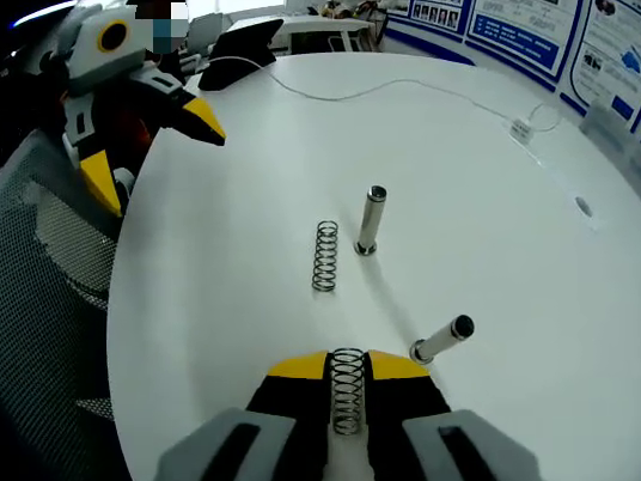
### Who is nearer to the camera, the spring at (345, 390) or the surface at (254, 93)?
the spring at (345, 390)

### Depth estimate for the surface at (470, 215), please.
207 mm

### How far back from the lens is the surface at (417, 42)?
2417 mm

### I want to know how far the surface at (263, 351) is from the camera.
145 mm

### Looking at this photo, what's the depth of the surface at (422, 339)?
146 mm

### Find the real distance, not the image one, between the surface at (422, 339) and the surface at (263, 351).
102 mm

### How far is the surface at (384, 67) from where the picture was taken?
480 mm

